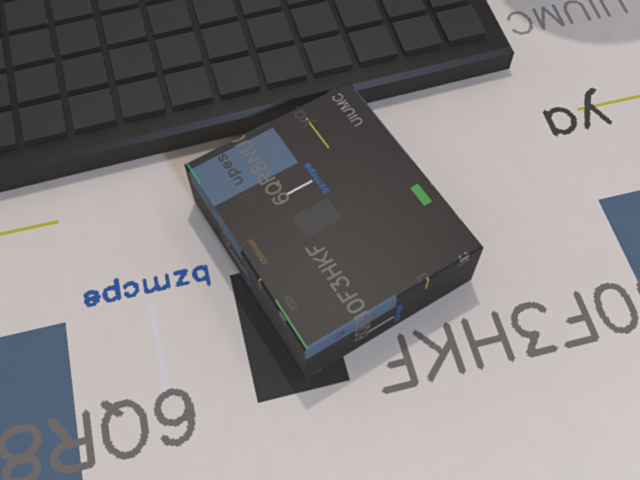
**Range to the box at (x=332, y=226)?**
26.7 centimeters

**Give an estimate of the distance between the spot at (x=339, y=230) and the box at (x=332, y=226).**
0.3 centimeters

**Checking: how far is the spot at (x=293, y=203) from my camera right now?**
27.2 centimeters

